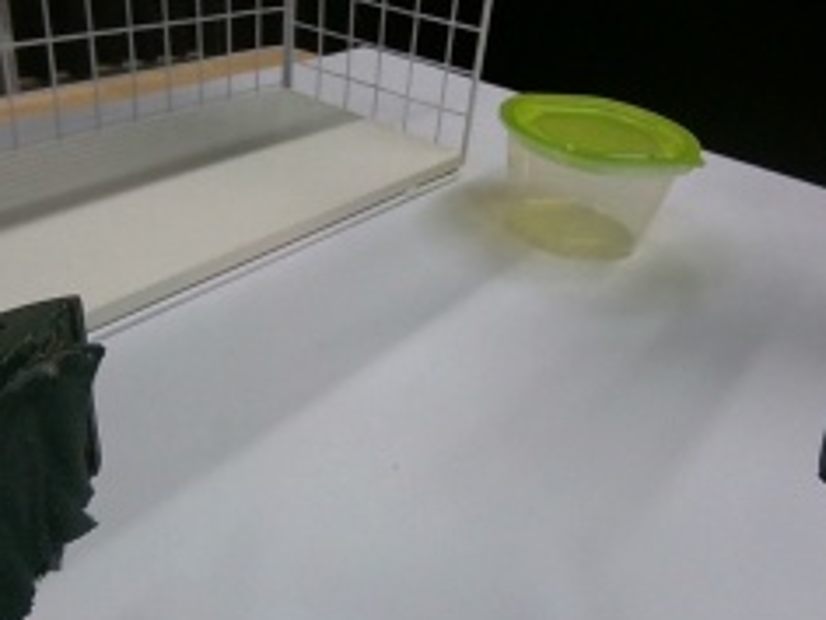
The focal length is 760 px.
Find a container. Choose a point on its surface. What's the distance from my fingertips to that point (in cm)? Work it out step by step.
Where the fingertips would meet: pixel (457, 348), depth ≈ 11.2 cm
Container: pixel (582, 190), depth ≈ 38.6 cm
Forward = object depth − fingertip depth = 38.6 − 11.2 = 27.4 cm
Right of the fingertips ≈ 9.0 cm
Down from the fingertips ≈ -6.4 cm
Distance = √(forward² + right² + down²) = √(27.4² + 9.0² + (-6.4)²) = 29.5 cm
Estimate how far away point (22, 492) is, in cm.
7.5
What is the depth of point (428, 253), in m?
0.392
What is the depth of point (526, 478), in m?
0.260
